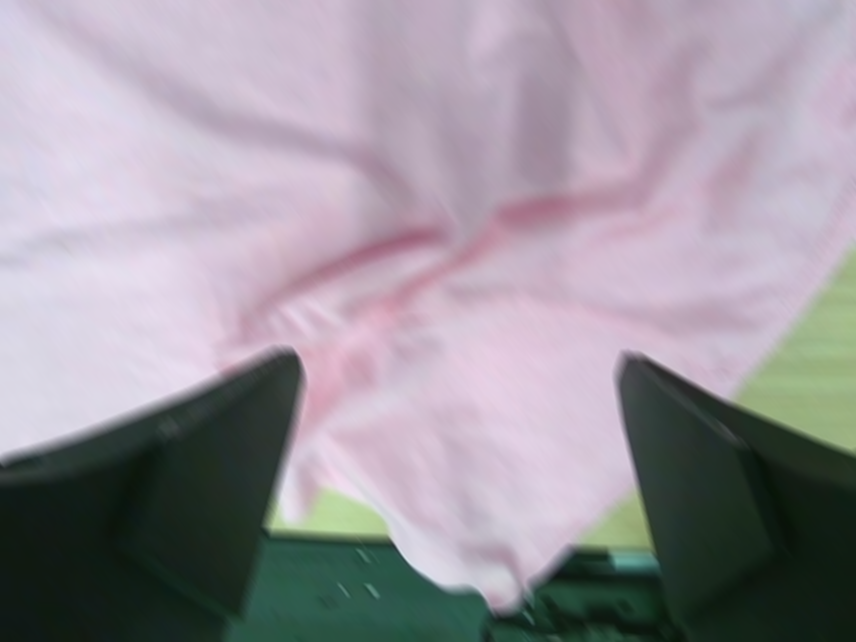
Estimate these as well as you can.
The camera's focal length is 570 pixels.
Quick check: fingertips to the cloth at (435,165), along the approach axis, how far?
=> Approx. 101 mm.
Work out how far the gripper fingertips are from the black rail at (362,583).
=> Approx. 237 mm.
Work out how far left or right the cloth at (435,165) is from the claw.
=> Left: 9 mm.
